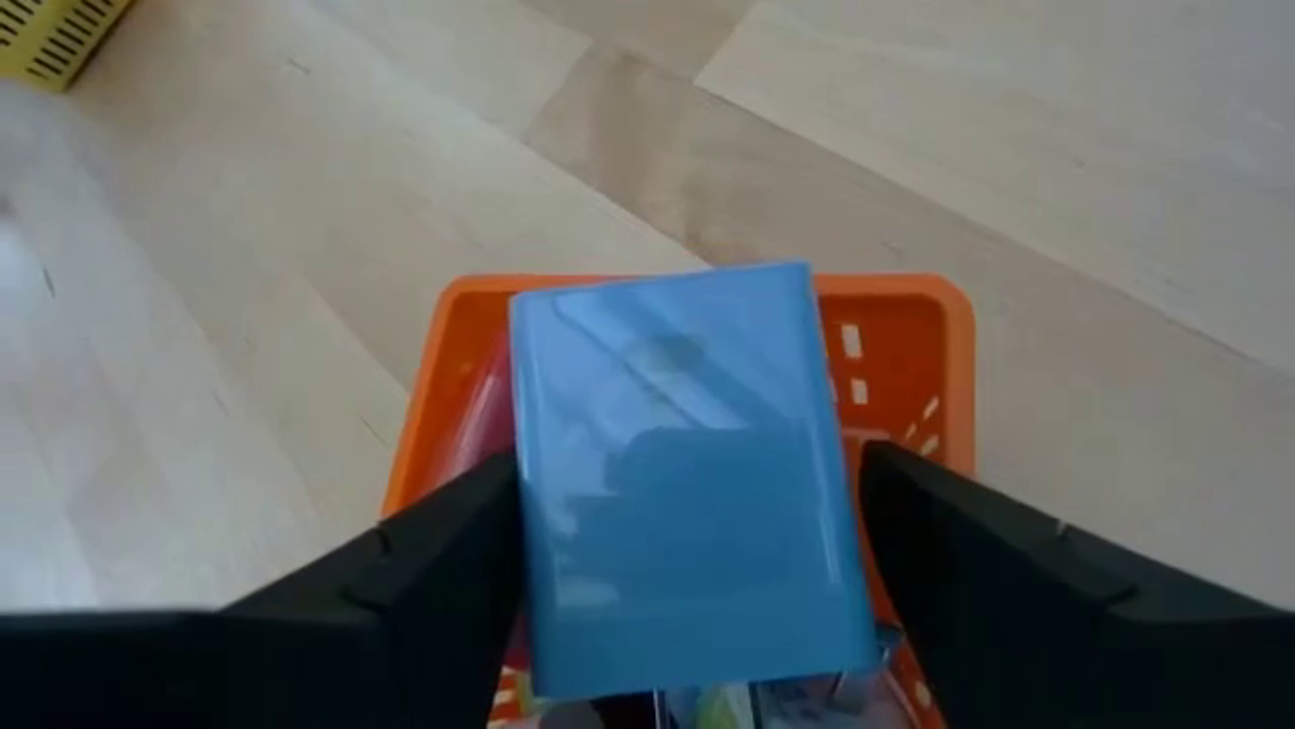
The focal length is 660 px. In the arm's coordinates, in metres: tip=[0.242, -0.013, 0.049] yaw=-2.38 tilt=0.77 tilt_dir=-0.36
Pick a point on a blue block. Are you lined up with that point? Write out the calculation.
Blue block: pixel (678, 466)
Going straight down, the gripper lands at: (708, 474)
Gap right in the image ≈ 0.003 m
Gap up in the image ≈ -0.003 m
Image right, in the arm's axes = (cos(yaw), sin(yaw)) = (cos(-2.38), sin(-2.38)) = (-0.724, -0.690)
Image up, in the arm's axes = (-sin(yaw), cos(yaw)) = (0.690, -0.724)
Move = gap right × image right + gap up × image up = 0.003 × (-0.724, -0.690) + (-0.003) × (0.690, -0.724) = (-0.004, 0.000) m
Goal = tip + move = (0.242, -0.013) + (-0.004, 0.000) = (0.238, -0.013) m
Length of the move = √((-0.004)² + 0.000²) = 0.004 m
Lined up (within 0.02 m)? 0.004 < 0.02, so yes
